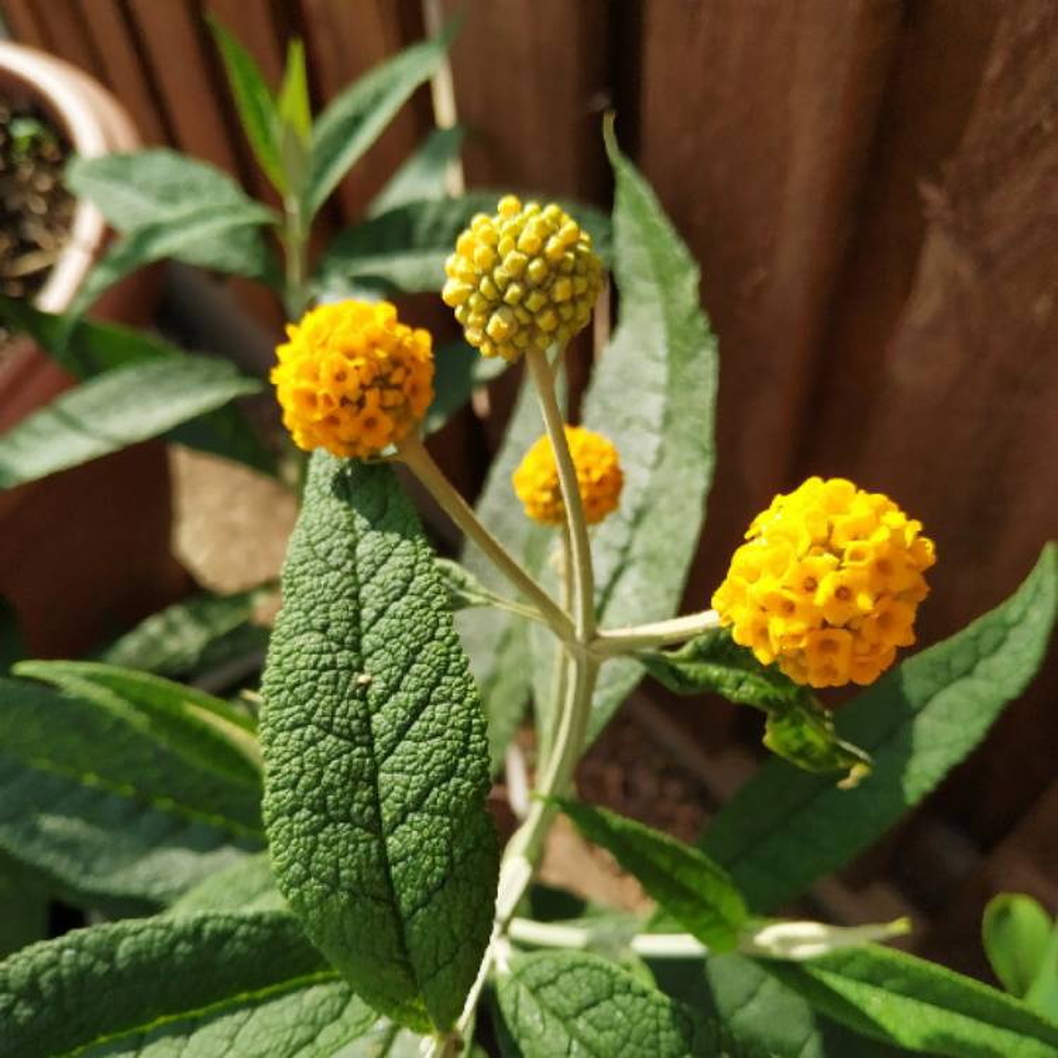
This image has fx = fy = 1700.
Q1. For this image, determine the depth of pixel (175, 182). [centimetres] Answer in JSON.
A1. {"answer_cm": 25.5}

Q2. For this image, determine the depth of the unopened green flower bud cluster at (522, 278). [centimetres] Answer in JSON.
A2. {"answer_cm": 15.3}

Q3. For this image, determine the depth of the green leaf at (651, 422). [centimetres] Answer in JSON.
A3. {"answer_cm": 21.6}

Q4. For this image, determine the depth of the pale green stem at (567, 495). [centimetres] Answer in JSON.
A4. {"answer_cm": 15.9}

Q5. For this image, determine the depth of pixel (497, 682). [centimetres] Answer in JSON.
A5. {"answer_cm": 23.7}

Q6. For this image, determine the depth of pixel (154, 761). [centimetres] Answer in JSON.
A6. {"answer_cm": 21.2}

